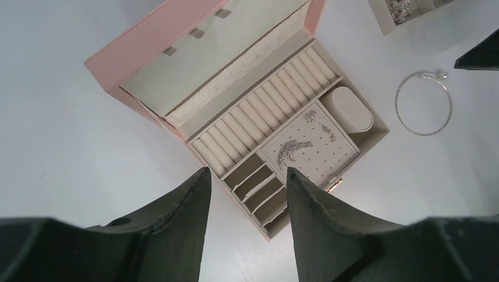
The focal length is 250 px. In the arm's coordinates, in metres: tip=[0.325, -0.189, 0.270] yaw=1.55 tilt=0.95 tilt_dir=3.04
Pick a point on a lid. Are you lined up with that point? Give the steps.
Lid: pixel (351, 107)
Where the gripper would land, going straight down: (234, 164)
Gap right in the image ≈ 0.157 m
Gap up in the image ≈ 0.077 m
Image right, in the arm's axes = (cos(yaw), sin(yaw)) = (cos(1.55), sin(1.55)) = (0.021, 1.000)
Image up, in the arm's axes = (-sin(yaw), cos(yaw)) = (-1.000, 0.021)
Move = gap right * image right + gap up * image up = 0.157 * (0.021, 1.000) + 0.077 * (-1.000, 0.021) = (-0.074, 0.159) m
New position = tip + move = (0.325, -0.189) + (-0.074, 0.159) = (0.251, -0.030) m
Length of the move = sqrt((-0.074)^2 + 0.159^2) = 0.175 m
Lined up (within 0.02 m)? 0.175 >= 0.02, so no
